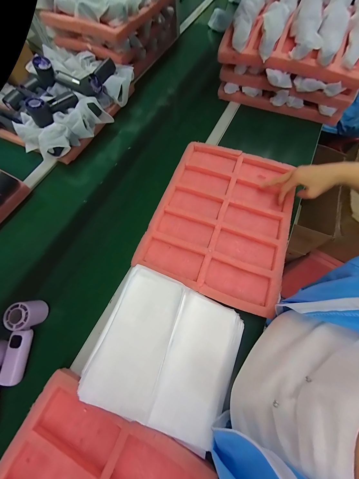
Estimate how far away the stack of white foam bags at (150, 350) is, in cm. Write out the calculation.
Edges: (99, 335), (226, 394)
Physical size ≈ 27.1 cm
Size in pixels = √((226 − 99)² + (394 − 335)²) = 140 px
Focal length ≈ 180 px
Distance from the camera = focal length × physical size / size in pixels = 180 × 27.1 / 140 = 34.8 cm
